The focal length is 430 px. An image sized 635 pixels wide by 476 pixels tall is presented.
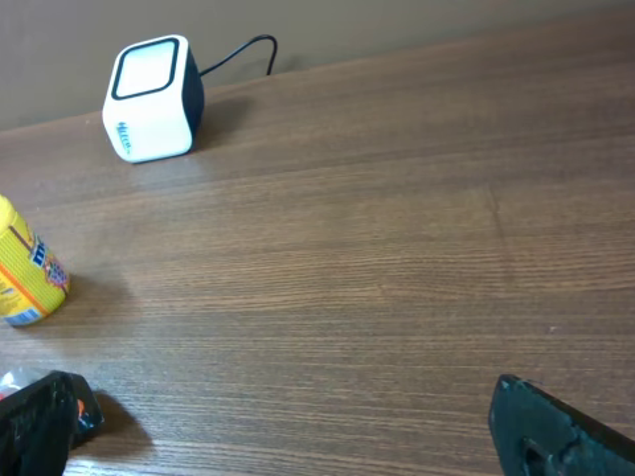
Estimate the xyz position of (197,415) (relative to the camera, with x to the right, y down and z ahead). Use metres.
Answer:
(-0.065, 0.096, 0.226)

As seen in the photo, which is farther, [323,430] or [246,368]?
[246,368]

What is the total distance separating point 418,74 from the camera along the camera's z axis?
47.0 centimetres

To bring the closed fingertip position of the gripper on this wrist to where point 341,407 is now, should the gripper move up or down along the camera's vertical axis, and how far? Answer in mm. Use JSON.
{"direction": "down", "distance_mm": 51}

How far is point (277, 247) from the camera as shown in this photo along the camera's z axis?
31.1cm

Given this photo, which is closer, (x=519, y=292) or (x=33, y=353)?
(x=519, y=292)

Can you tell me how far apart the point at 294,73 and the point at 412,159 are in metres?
0.26

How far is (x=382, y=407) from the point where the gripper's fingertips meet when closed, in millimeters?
134

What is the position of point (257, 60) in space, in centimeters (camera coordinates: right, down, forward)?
(-8.1, -23.6, 56.3)

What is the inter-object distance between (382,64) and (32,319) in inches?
17.42

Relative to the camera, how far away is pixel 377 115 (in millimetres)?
423

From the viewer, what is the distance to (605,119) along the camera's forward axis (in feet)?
1.14

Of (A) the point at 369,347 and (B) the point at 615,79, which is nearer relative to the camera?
(A) the point at 369,347

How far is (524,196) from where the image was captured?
0.30 metres

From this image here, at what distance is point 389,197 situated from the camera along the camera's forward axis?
329 millimetres

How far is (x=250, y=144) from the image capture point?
43.1cm

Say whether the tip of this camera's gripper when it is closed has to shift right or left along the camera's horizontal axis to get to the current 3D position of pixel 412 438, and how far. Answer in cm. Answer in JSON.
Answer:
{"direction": "right", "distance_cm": 5.1}

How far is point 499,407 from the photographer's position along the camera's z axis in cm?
9.4

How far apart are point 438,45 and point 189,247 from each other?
1.268ft

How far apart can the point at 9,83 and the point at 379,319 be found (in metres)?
0.66

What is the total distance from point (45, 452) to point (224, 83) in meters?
0.57

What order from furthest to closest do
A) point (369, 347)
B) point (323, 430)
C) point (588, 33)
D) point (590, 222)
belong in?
1. point (588, 33)
2. point (590, 222)
3. point (369, 347)
4. point (323, 430)

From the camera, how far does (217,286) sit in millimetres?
294

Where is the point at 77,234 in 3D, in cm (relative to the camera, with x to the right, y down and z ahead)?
(-22.0, -0.3, 37.6)

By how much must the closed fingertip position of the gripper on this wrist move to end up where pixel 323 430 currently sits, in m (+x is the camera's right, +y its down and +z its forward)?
(0.010, 0.059, 0.115)

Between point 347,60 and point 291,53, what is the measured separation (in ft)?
0.24

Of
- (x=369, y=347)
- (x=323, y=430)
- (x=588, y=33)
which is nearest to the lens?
(x=323, y=430)
